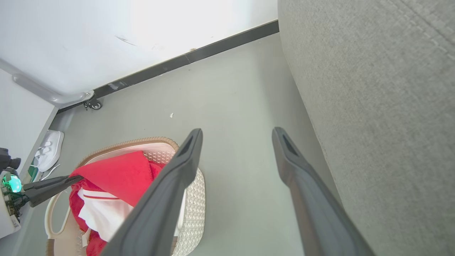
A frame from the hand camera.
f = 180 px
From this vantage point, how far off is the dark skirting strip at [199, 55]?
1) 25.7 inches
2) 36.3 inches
1
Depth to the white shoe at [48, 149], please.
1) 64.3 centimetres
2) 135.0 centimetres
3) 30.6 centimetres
1
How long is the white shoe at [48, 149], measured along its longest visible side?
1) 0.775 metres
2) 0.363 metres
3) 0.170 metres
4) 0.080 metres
3
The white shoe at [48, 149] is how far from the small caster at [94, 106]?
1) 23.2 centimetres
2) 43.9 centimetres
1
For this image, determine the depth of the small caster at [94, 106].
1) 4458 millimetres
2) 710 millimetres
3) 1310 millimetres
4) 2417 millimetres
2
